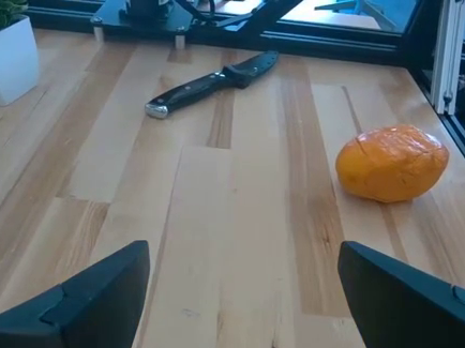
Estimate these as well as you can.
### Seen from the camera, does reaching the black handle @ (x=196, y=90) from its right put the hand between the larger orange fruit @ (x=391, y=162) and the black handle?
Yes.

### Counting pixel columns from the left edge, does the black handle sit in a lower-numbered column than the larger orange fruit @ (x=391, y=162)?
Yes.

### When rendering a z-buffer whose values increase with distance from the camera, which has the larger value, the black handle or the larger orange fruit @ (x=391, y=162)?
The black handle.

### If the camera focused exactly on the larger orange fruit @ (x=391, y=162), would the black handle be blurred because it lies behind the focus or in front of the focus?
Behind the focus.

